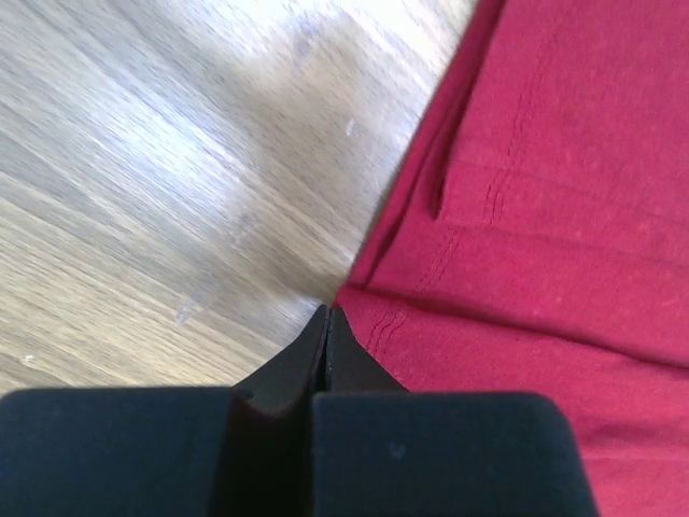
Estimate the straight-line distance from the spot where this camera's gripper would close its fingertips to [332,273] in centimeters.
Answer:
1.7

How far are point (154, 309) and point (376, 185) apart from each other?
9.3cm

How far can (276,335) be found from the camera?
16.5 centimetres

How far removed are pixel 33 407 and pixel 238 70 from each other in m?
0.114

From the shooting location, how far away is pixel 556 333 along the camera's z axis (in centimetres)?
17.4

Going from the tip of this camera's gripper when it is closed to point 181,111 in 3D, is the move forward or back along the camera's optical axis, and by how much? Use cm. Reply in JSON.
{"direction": "back", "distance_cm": 2.2}

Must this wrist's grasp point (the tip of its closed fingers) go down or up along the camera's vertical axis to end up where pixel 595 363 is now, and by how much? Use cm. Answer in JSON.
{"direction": "down", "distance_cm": 2.4}

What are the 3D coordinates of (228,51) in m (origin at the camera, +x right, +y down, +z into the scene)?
(-0.034, -0.062, 0.121)

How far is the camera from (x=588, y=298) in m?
0.169

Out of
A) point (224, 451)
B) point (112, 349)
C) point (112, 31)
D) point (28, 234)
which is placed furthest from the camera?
point (112, 349)

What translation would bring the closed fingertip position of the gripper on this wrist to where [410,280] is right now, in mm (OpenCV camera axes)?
(30, -12, 9)

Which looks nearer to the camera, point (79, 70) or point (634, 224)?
point (79, 70)

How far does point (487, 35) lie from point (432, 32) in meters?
0.016

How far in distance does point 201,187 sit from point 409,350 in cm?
9.8

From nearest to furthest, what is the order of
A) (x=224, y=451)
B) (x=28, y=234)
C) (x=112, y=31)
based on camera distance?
(x=224, y=451), (x=112, y=31), (x=28, y=234)

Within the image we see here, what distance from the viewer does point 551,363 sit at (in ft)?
0.582

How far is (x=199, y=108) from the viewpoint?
12.7cm

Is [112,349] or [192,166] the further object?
[112,349]

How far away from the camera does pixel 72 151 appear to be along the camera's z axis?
12.9cm

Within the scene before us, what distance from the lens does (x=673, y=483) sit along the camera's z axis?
0.218 meters

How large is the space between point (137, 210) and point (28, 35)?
0.054 metres

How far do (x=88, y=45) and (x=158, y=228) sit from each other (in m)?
0.056

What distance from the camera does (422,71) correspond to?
0.129 m

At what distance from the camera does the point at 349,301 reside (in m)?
0.158

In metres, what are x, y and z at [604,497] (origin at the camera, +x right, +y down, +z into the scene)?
(0.134, 0.122, 0.217)

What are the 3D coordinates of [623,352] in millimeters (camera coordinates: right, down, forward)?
(122, 39, 184)

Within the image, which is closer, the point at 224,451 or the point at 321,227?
the point at 224,451
